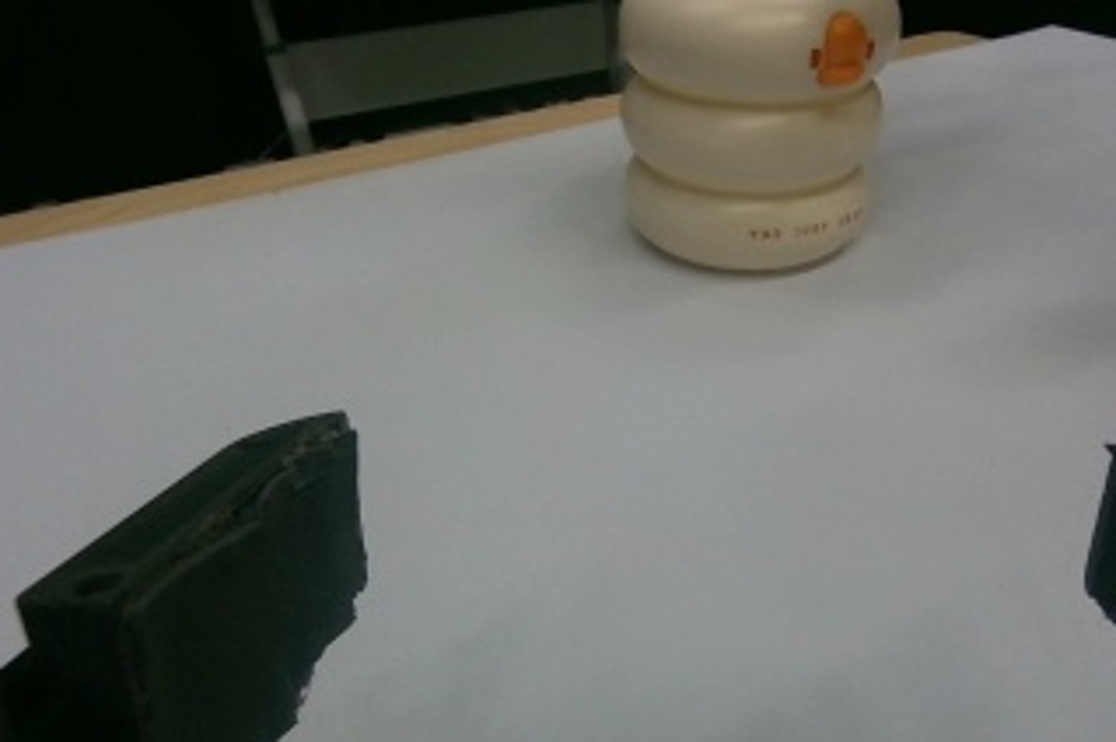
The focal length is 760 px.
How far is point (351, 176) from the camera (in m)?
0.385
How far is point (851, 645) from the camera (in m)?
0.174
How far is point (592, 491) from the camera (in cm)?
21.2
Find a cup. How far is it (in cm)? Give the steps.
Location: (753, 148)
Edge pixels: (627, 136), (876, 136)
Size in pixels = 876 - 627 = 249 px
Actual size ≈ 9.3 cm
Depth = focal length · actual size / size in pixels = 760 · 9.3 / 249 = 28.4 cm
